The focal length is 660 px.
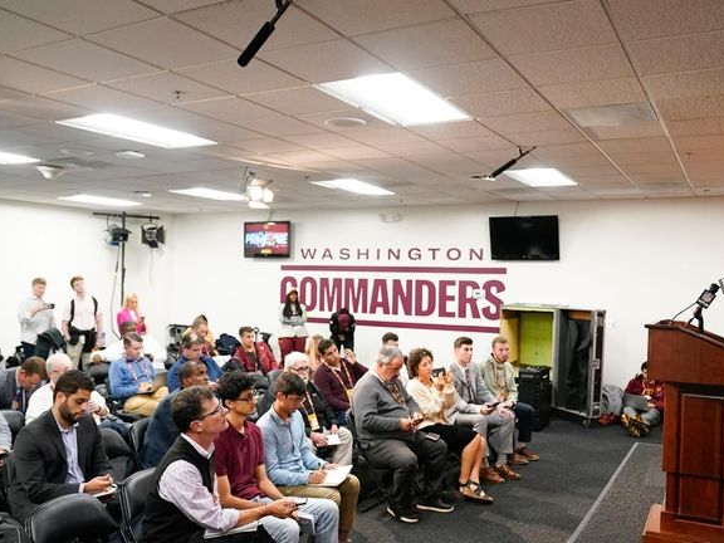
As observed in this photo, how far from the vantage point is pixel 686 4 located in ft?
8.68

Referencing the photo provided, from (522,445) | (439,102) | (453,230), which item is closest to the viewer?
(439,102)

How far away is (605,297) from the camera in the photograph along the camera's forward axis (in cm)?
933

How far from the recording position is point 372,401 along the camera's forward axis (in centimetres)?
493

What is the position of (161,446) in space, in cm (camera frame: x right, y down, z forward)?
(-119, 105, 398)

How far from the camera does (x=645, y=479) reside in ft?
16.9

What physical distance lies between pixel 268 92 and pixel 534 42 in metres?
1.72

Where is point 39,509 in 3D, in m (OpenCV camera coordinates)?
(-1.36, 1.01, 2.83)

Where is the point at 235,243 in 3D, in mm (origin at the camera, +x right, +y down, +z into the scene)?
(-2396, -537, 12642)

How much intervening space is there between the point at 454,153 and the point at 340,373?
2.38m

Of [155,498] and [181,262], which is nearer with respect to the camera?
[155,498]

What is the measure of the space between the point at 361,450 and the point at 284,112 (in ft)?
8.18

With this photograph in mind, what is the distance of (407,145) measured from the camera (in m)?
5.70

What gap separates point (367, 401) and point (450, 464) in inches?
57.2

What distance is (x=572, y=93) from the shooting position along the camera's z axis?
399 centimetres

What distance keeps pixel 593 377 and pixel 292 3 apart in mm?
6929

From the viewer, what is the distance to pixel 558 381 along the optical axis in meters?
8.56

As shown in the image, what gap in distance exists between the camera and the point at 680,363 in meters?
3.12

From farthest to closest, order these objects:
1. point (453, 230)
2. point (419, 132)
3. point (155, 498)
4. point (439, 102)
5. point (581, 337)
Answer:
point (453, 230), point (581, 337), point (419, 132), point (439, 102), point (155, 498)

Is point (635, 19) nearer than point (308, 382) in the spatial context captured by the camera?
Yes

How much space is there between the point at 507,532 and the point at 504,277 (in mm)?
5885

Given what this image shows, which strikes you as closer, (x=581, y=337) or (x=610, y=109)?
(x=610, y=109)

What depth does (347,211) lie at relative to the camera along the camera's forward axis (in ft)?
37.3
